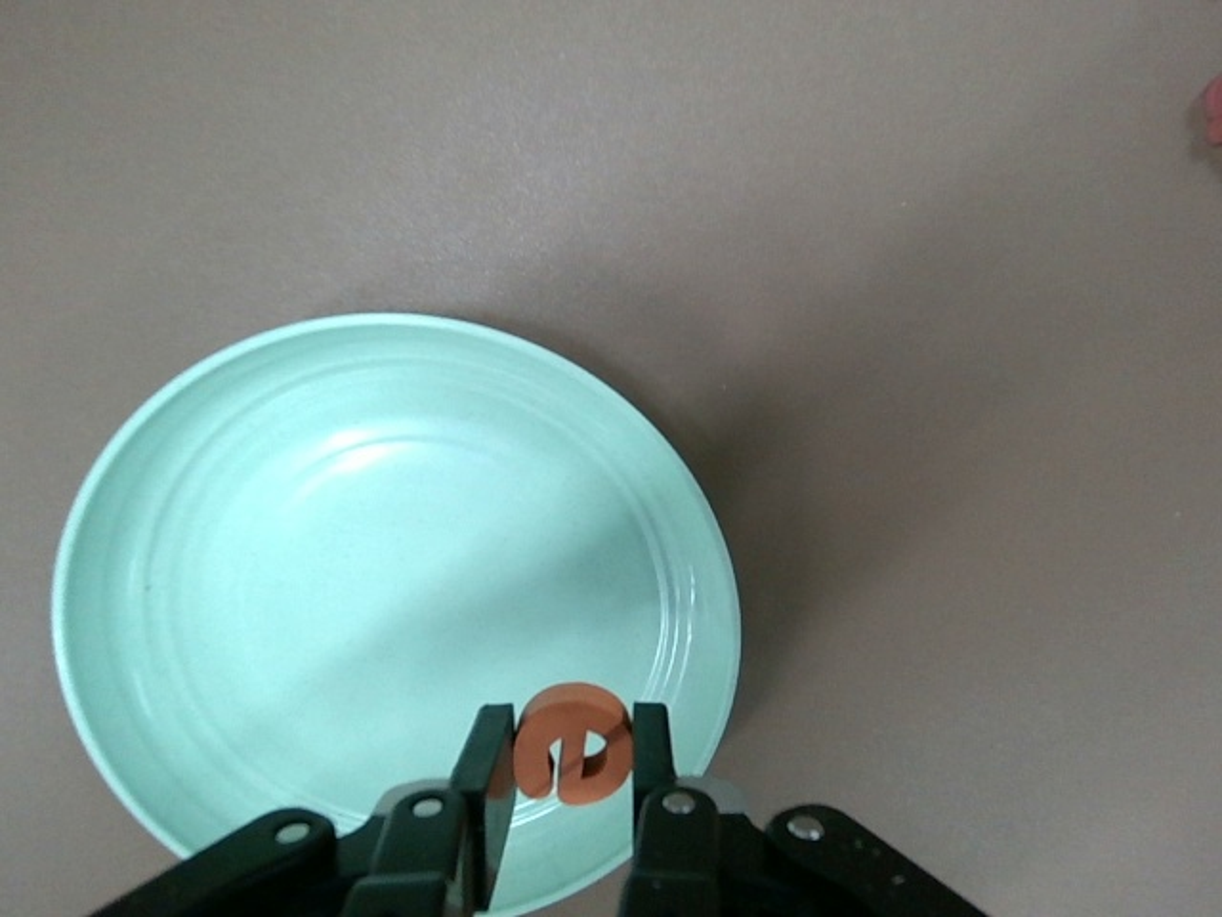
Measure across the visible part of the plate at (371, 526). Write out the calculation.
Actual span ~ 18.7 cm
Opposite edges: (54, 621), (711, 512)
Span in the image = sqrt((711 - 54)**2 + (621 - 512)**2) = 666 px
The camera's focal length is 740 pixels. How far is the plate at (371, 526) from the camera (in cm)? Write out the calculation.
Depth = focal length * actual span / span in the image = 740 * 18.7 / 666 = 20.8 cm
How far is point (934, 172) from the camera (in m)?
0.222
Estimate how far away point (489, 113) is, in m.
0.211
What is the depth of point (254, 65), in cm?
20.4
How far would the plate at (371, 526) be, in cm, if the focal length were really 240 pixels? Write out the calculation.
Depth = focal length * actual span / span in the image = 240 * 18.7 / 666 = 6.7 cm
